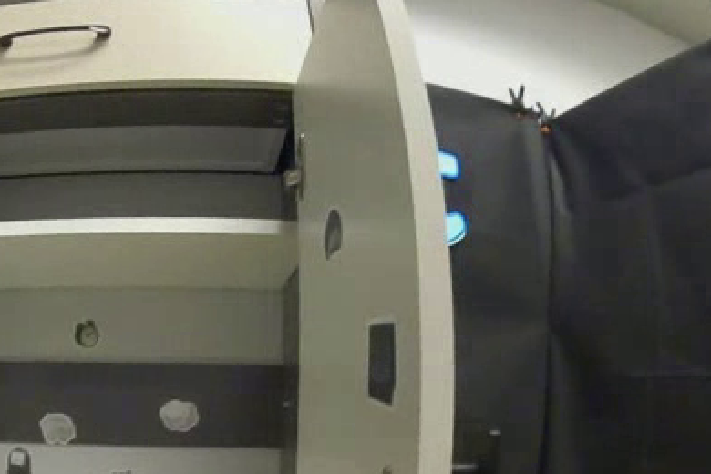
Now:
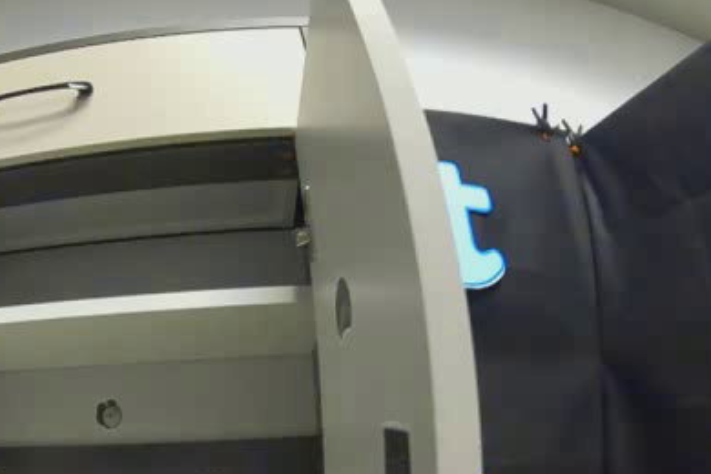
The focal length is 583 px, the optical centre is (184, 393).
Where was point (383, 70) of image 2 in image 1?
[396, 44]
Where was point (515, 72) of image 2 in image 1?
[496, 52]
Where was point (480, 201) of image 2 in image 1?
[450, 168]
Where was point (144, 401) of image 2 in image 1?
[121, 324]
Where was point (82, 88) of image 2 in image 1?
[102, 31]
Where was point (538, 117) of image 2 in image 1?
[514, 97]
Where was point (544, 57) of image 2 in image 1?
[526, 41]
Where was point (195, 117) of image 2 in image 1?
[203, 64]
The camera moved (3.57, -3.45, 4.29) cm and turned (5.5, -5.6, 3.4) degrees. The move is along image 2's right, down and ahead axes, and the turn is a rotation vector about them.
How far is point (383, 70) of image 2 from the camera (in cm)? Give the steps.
Match in image 1: (396, 44)
Lens distortion: too large to triangulate
Estimated depth ≈ 18.5 cm
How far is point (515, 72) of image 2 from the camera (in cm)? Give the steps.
Match in image 1: (496, 52)
Lens distortion: too large to triangulate
Estimated depth ≈ 105.9 cm
